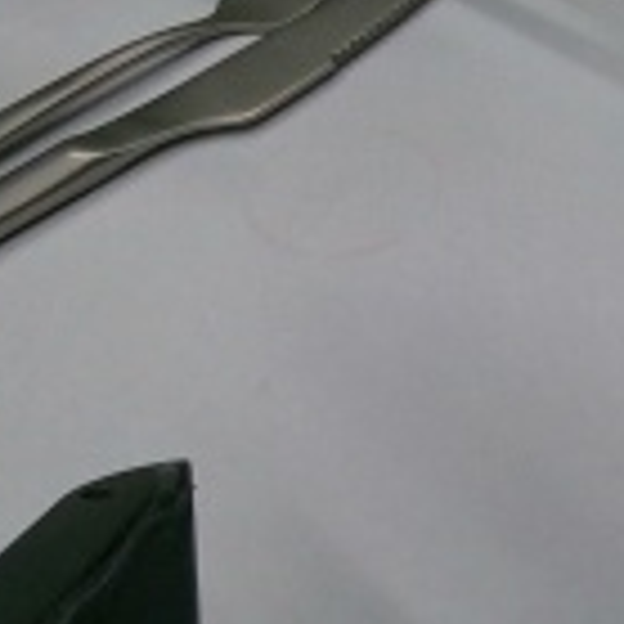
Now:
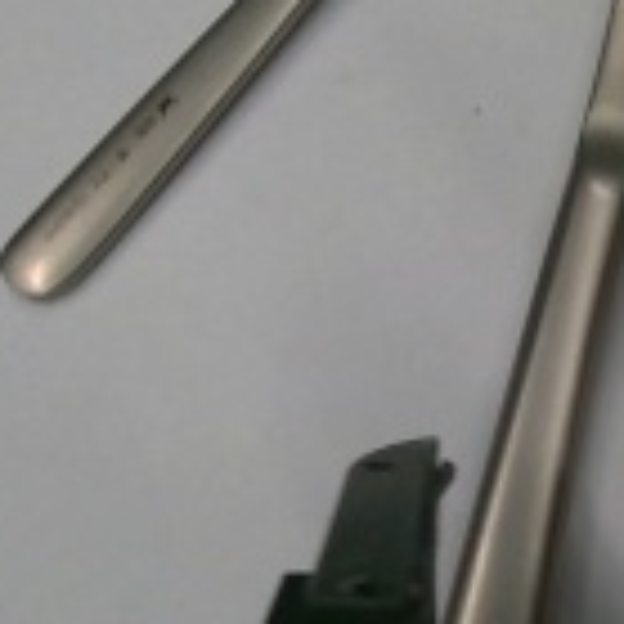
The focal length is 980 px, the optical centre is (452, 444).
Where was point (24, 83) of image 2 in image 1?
out of view
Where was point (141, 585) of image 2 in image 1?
out of view
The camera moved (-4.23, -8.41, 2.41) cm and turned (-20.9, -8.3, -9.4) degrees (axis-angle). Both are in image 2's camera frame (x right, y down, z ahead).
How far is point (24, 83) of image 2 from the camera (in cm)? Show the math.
In image 1: out of view, so can't triangulate
Depth ~ 16.2 cm
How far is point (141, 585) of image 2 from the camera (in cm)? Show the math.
In image 1: out of view, so can't triangulate
Depth ~ 13.4 cm
